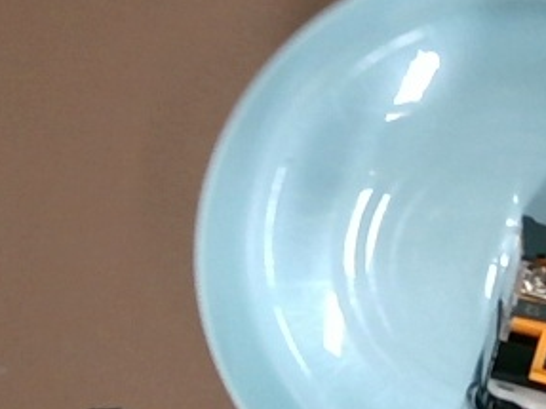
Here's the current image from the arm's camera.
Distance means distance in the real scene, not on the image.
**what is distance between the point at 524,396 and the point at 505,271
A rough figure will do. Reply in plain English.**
Straight-line distance, the point at 524,396 to the point at 505,271: 4 cm.

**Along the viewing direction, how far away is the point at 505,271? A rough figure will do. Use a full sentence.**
Looking through the camera, the point at 505,271 is about 21 cm away.

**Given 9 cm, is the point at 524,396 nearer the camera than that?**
No

